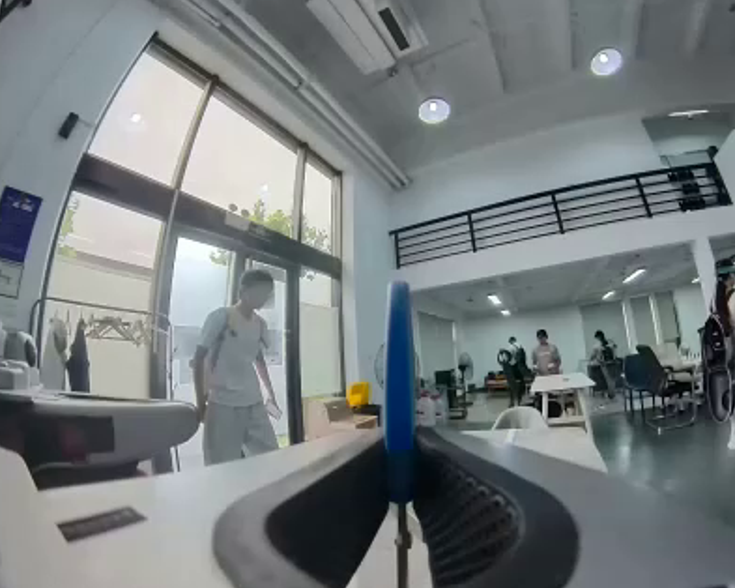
<question>So how far away from us is the spot at x=204, y=283 in this picture in centimetres? Answer in JSON.</question>
<answer>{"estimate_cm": 257}</answer>
<question>In this picture, how far from the camera is the spot at x=354, y=212 in centimetres? Answer in JSON.</question>
<answer>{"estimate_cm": 448}</answer>
<question>Which is more close to camera, the spot at x=575, y=188 or the spot at x=462, y=182? Answer in JSON.</question>
<answer>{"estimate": "spot at x=575, y=188"}</answer>
<question>Which would the camera see as farther away: the spot at x=227, y=296 or the spot at x=477, y=206? Answer in JSON.</question>
<answer>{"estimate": "spot at x=477, y=206"}</answer>
<question>Give me the range from the camera to the spot at x=358, y=338. Answer in centimetres. Answer in JSON.</question>
<answer>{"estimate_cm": 399}</answer>
<question>How distant is the spot at x=204, y=283 from the spot at x=354, y=212 in centimetres? Answer in JSON.</question>
<answer>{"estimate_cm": 263}</answer>
